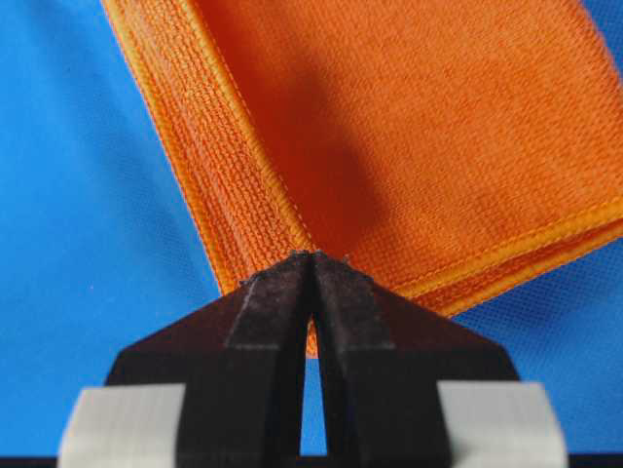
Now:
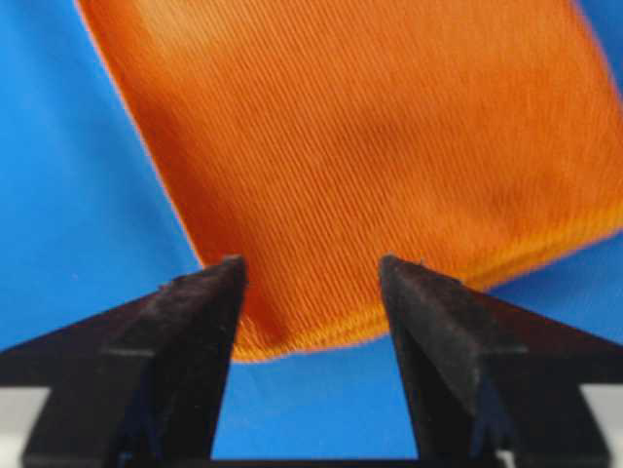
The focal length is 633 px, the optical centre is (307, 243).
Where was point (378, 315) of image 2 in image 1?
hidden
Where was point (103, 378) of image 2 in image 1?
on the gripper
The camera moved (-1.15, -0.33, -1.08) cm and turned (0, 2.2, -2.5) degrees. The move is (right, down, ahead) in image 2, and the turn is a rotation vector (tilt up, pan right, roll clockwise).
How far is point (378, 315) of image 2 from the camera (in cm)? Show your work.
In image 1: hidden, so can't triangulate
Depth ~ 21.0 cm
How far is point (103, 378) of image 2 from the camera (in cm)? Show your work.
In image 1: it moves with the camera, so can't triangulate
Depth ~ 7.9 cm
